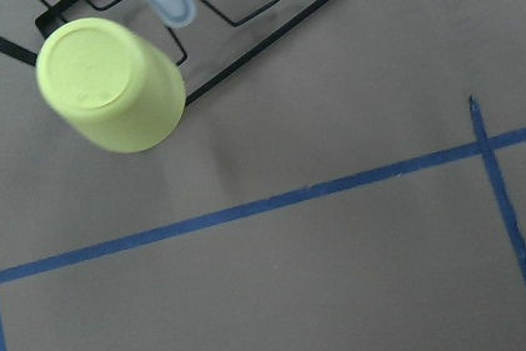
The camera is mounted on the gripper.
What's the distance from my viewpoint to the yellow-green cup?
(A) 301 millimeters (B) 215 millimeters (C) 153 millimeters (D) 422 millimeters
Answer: A
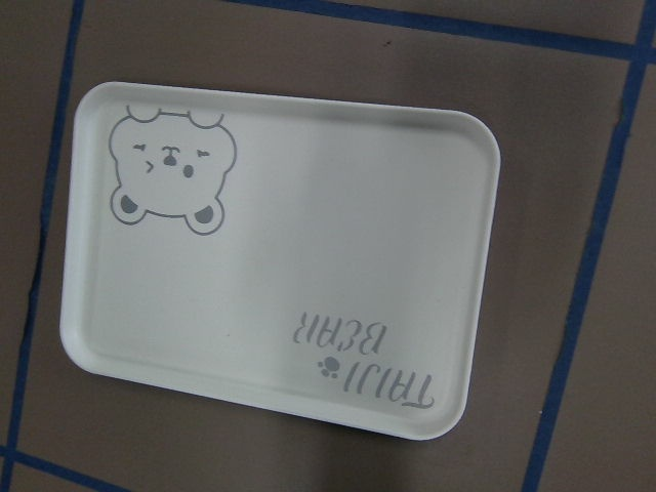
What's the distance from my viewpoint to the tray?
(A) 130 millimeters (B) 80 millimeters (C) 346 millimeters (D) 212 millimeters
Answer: C
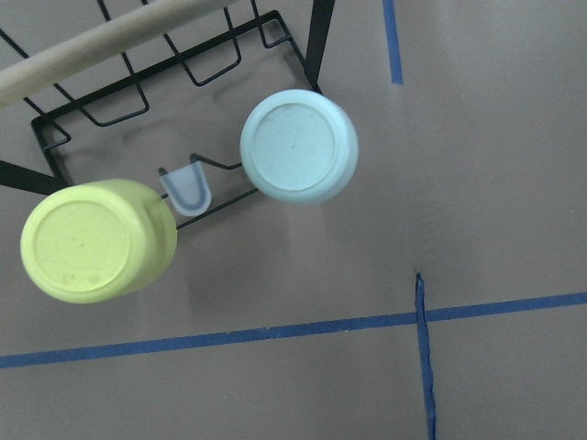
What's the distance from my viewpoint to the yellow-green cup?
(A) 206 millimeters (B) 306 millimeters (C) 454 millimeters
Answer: A
